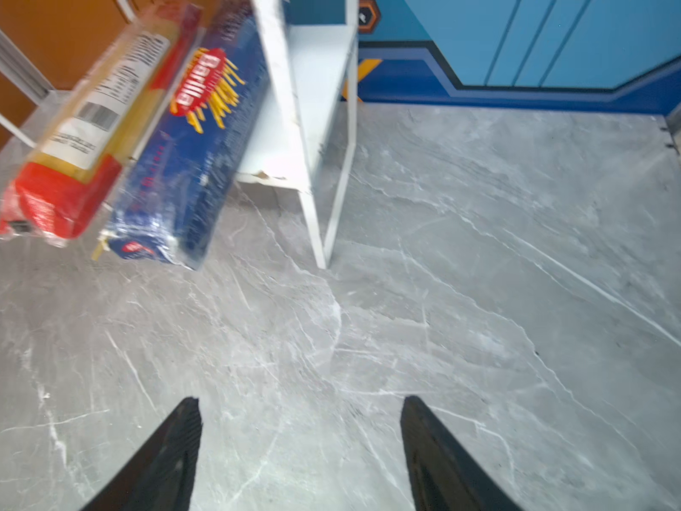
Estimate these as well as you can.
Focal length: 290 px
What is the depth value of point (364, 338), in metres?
It's 0.333 metres away.
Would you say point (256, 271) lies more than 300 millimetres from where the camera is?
Yes.
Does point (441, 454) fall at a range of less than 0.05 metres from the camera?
No.
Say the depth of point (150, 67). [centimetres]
25.4 centimetres.
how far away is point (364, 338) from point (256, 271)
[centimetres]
Estimated: 15.8 centimetres.
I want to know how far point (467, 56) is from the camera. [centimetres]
Estimated at 43.4 centimetres.
